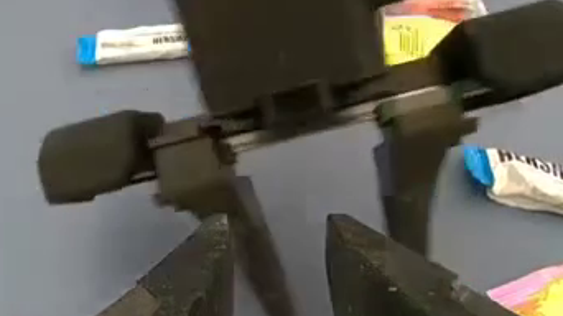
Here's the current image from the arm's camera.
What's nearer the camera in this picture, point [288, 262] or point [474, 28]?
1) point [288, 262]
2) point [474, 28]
2
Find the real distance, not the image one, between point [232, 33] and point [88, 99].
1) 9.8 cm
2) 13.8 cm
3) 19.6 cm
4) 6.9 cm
3
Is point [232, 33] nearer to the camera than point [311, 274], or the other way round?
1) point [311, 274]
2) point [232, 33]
2
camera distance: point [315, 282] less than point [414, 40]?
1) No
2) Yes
2
